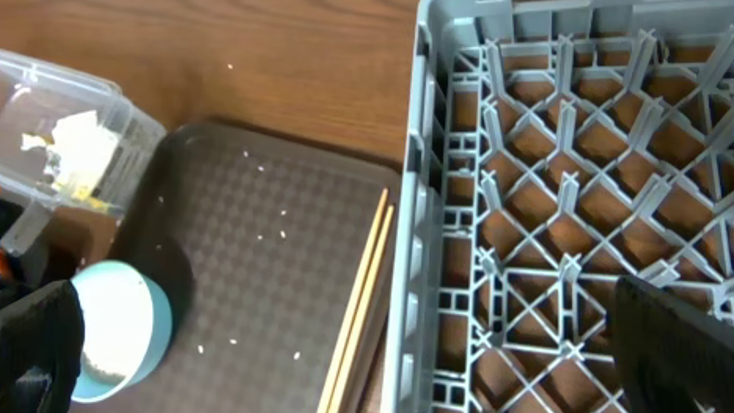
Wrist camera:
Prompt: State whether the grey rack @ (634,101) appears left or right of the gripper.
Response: The grey rack @ (634,101)? right.

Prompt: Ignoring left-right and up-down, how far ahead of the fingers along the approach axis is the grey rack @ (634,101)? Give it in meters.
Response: About 0.321 m along the axis.

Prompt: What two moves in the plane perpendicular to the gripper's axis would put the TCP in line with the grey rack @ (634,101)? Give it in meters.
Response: The gripper should go 0.232 m right and 0.076 m down.

